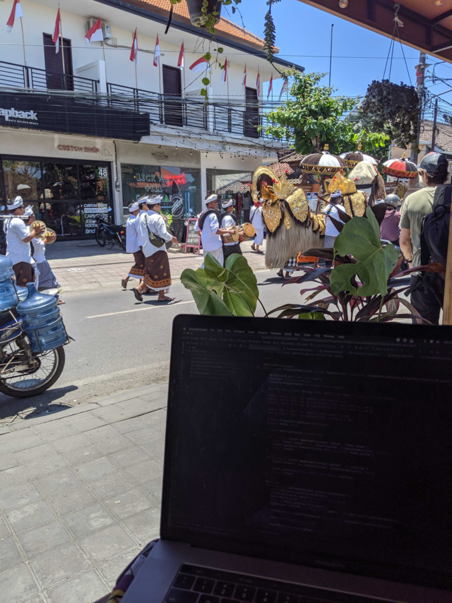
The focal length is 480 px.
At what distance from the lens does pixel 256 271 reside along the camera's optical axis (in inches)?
462

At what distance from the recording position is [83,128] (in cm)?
1380

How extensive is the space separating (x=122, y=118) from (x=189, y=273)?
14590mm

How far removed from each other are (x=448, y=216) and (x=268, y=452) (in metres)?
2.83

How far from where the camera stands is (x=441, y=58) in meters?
3.29

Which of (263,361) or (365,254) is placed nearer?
(263,361)

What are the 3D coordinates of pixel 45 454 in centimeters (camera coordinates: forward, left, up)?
(310, 116, -98)

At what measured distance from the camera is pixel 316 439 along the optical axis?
3.35 ft

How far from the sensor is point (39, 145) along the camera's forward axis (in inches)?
562

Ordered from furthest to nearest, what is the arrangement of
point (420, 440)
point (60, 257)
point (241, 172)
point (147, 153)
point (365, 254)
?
point (241, 172)
point (147, 153)
point (60, 257)
point (365, 254)
point (420, 440)

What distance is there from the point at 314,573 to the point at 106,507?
178cm

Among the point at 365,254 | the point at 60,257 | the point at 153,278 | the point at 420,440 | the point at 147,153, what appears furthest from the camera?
the point at 147,153

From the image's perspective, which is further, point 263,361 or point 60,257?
point 60,257

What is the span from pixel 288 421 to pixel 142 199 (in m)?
7.63

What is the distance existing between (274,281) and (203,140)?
1013 cm

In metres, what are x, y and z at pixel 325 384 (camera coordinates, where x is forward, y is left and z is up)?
(1.01, -0.21, -0.17)

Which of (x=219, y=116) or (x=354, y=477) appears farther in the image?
(x=219, y=116)

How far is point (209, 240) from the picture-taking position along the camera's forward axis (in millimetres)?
8352

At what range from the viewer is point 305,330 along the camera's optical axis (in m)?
1.02

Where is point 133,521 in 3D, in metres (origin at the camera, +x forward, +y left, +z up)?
(2.38, 0.46, -1.08)

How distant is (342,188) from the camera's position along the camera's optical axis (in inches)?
337

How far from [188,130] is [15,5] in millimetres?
6778

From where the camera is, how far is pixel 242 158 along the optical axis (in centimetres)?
2103
